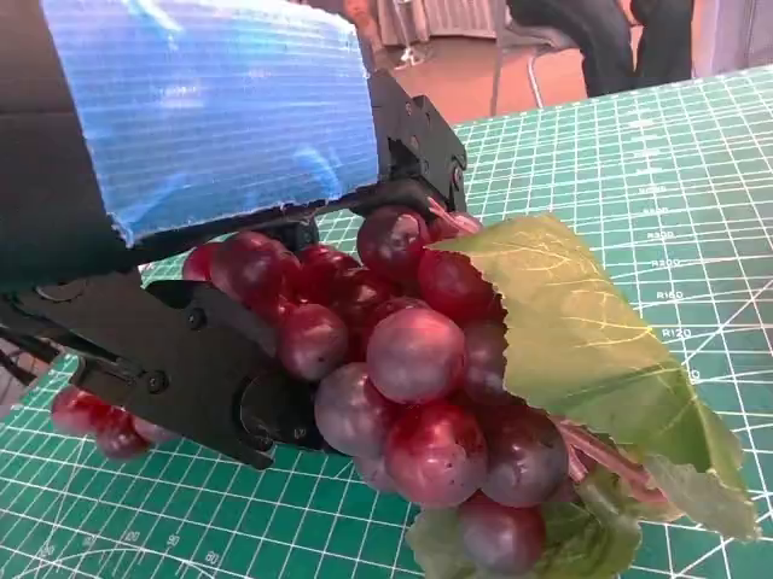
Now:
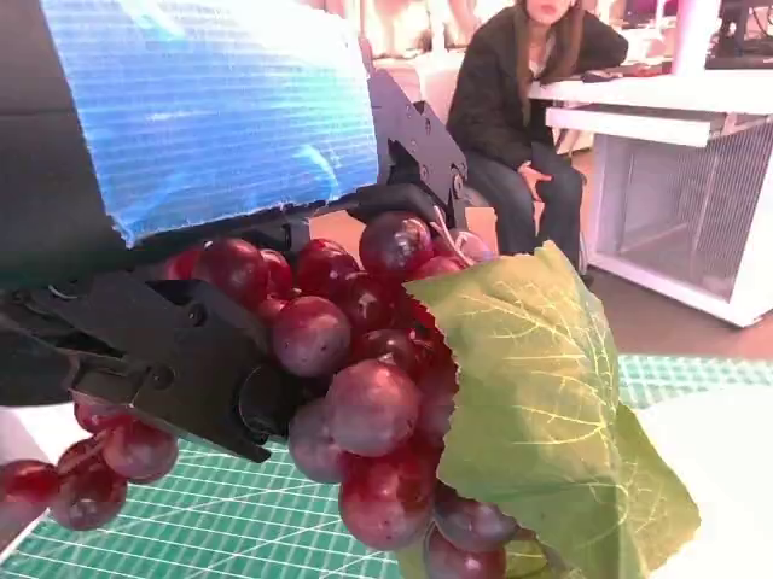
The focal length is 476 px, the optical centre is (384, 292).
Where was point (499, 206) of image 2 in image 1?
[586, 41]
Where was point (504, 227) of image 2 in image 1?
[593, 65]
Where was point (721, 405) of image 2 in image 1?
out of view
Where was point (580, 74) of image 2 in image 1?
out of view
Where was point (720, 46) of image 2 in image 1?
out of view
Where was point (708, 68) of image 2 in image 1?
out of view
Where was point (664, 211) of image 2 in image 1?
out of view
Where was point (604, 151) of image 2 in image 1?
out of view
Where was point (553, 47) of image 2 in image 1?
out of view
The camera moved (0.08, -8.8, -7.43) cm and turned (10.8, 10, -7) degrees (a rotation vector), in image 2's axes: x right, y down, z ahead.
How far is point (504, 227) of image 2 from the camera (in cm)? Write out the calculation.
Same point in image 1: (593, 65)
Lens distortion: small
Corrected for the turn = (593, 65) rotated by (-10.8, -10, 7) degrees = (508, 195)
Disparity in y = 195 - 227 = -32 px
Pixels from centre = 195 - 292 = -97 px
Depth = (focal length * move down - pixels from centre * move ahead) / disparity = (476 * (-8.8) - (-97) * (-7.43)) / (-32) = (-4188.8 - 720.71) / (-32) = -4909.51 / (-32) = 153.4 cm
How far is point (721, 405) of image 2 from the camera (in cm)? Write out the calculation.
Same point in image 1: out of view, so can't triangulate
Depth ≈ 22.8 cm
